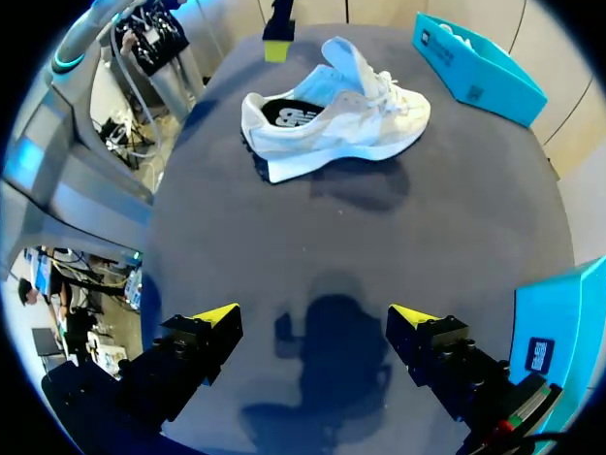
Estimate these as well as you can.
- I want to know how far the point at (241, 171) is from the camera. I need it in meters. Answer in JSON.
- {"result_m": 0.308}
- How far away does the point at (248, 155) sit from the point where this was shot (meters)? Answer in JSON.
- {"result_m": 0.316}
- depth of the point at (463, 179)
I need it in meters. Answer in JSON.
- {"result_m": 0.243}
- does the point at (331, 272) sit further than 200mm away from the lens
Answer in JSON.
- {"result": true}
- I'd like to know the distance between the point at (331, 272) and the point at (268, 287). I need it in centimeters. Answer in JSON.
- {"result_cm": 8.1}
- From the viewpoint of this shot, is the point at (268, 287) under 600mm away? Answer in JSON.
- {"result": true}
